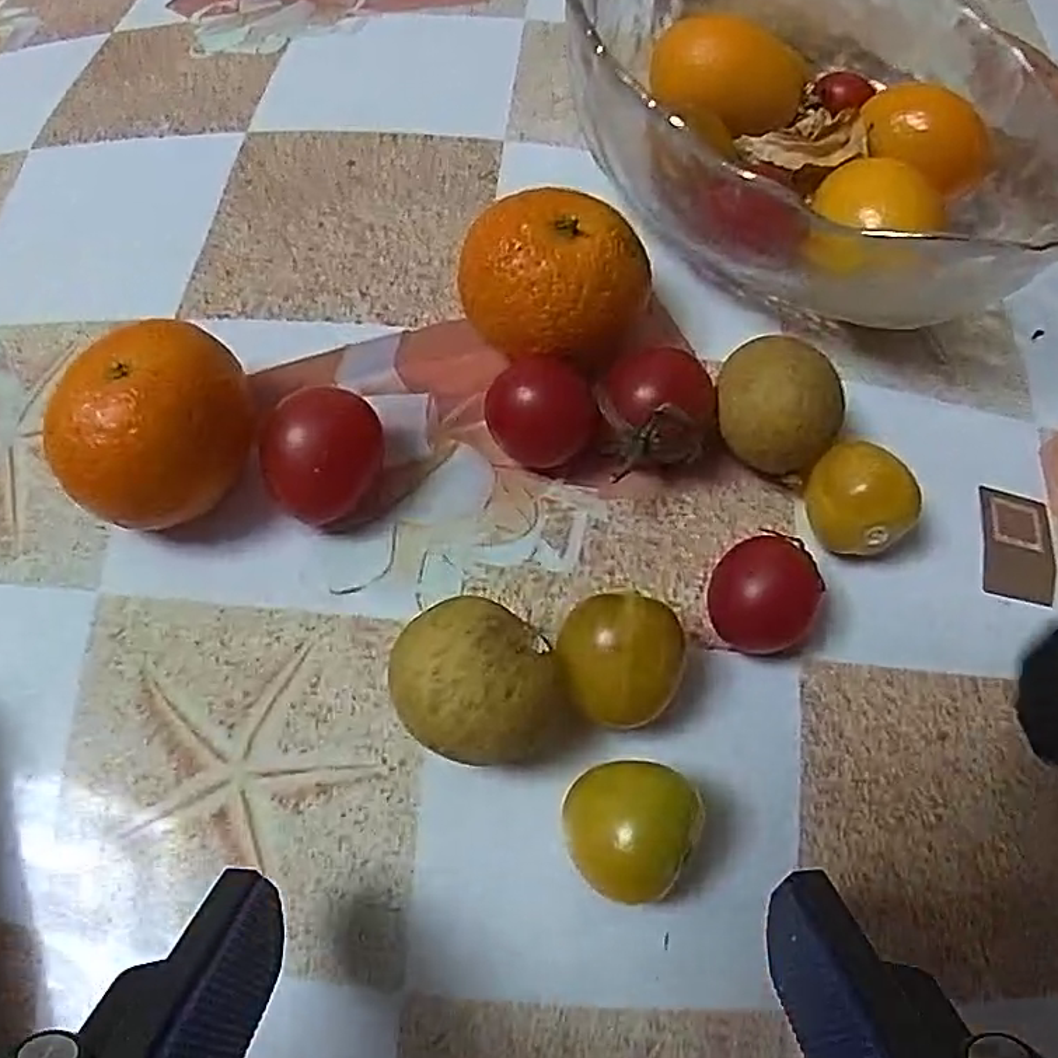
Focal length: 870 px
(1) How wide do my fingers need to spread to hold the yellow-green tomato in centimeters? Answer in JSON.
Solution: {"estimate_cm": 2.1}
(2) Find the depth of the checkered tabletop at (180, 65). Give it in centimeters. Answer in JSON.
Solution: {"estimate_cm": 19.3}
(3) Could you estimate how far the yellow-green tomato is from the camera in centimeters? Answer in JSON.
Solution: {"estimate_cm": 12.6}
